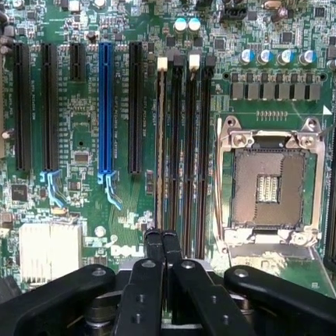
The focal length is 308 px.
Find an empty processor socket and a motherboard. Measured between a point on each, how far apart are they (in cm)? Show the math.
Empty processor socket: pixel (270, 183), depth ≈ 21.7 cm
Motherboard: pixel (81, 195), depth ≈ 22.7 cm
Gap in the image plane ≈ 13.7 cm
Depth gap = 22.7 - 21.7 = 1.0 cm
Distance = sqrt(gap in the image plane^2 + depth gap^2) = sqrt(13.7^2 + 1.0^2) = 13.7 cm
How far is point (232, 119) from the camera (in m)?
0.215
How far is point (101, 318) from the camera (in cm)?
9.6
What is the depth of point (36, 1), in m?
0.214
